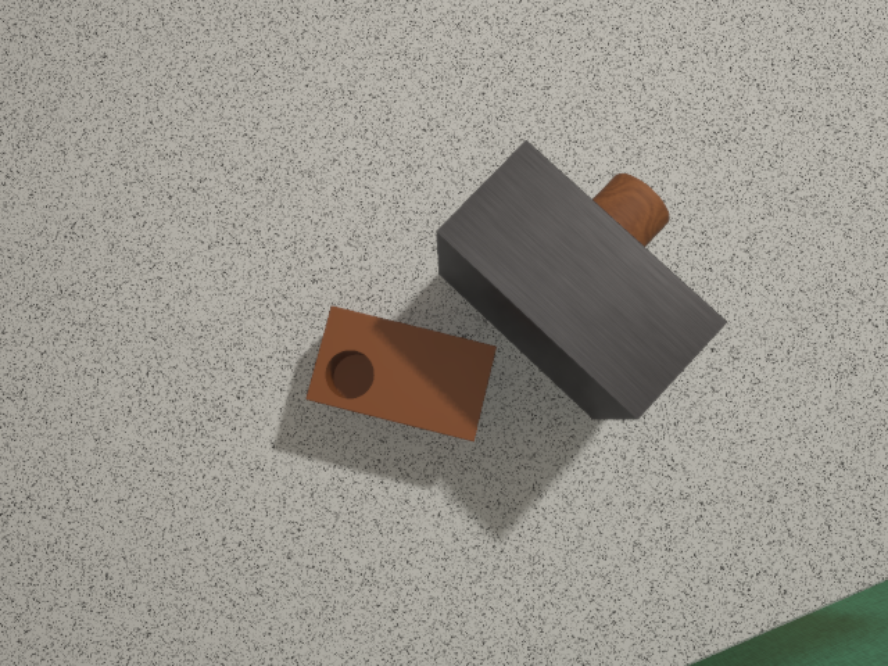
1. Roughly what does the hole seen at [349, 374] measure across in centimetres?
2.6
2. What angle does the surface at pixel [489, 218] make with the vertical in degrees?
90
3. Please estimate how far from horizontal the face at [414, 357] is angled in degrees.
0
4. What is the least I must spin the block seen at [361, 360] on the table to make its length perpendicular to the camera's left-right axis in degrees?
74
